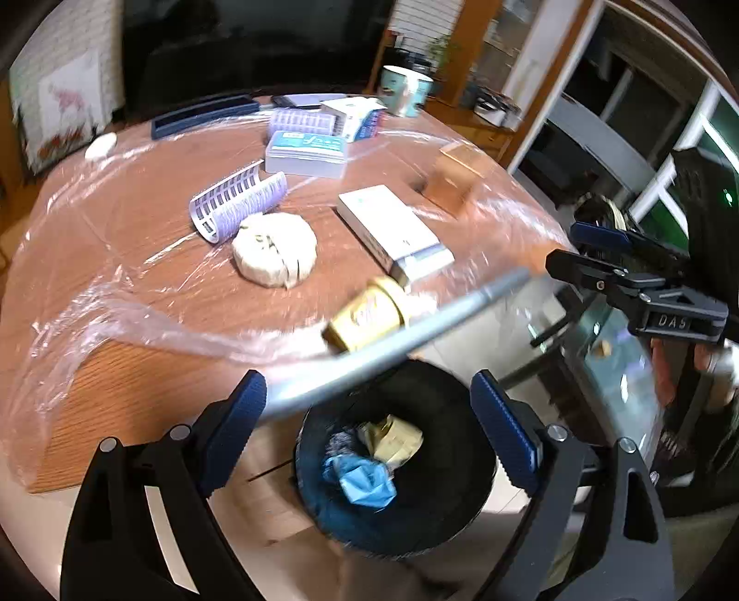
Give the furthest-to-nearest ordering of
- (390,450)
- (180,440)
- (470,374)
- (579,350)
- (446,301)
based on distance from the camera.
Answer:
(470,374)
(579,350)
(390,450)
(446,301)
(180,440)

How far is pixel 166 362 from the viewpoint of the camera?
133 mm

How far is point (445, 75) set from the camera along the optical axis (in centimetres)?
154.4

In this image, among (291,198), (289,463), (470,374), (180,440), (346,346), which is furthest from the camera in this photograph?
(470,374)

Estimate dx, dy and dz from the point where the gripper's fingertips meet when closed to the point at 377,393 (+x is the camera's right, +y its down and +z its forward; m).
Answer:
(0.014, 0.090, 0.246)

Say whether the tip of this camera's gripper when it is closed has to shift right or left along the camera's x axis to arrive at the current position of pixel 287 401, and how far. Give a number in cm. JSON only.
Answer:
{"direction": "left", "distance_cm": 3.7}

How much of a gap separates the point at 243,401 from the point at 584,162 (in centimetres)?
373.7

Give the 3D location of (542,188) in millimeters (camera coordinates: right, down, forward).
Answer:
(1892, -1228, 2451)

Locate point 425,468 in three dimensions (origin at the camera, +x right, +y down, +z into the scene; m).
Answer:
(0.089, 0.254, 0.375)

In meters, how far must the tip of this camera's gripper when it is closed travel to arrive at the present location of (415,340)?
0.045

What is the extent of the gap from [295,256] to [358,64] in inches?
58.78

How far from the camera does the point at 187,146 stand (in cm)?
24.7

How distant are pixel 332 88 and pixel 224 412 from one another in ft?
5.168

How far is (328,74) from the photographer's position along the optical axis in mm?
1066

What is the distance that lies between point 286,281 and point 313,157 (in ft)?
0.452

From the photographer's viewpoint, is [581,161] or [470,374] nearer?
[470,374]

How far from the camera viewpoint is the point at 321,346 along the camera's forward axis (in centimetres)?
16.5

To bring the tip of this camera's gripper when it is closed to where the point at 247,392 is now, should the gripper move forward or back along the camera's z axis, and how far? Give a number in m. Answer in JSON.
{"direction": "back", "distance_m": 0.039}

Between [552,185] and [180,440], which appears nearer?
[180,440]

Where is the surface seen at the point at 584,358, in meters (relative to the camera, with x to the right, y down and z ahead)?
(0.576, 0.149, 0.576)

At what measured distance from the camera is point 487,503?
2.735 feet

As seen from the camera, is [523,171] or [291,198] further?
[523,171]

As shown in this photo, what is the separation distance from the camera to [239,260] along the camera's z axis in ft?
0.536

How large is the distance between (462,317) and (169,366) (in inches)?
7.34

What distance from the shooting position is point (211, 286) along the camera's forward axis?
167mm

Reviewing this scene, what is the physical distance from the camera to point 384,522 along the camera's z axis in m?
0.294

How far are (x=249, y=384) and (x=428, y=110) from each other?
1913 mm
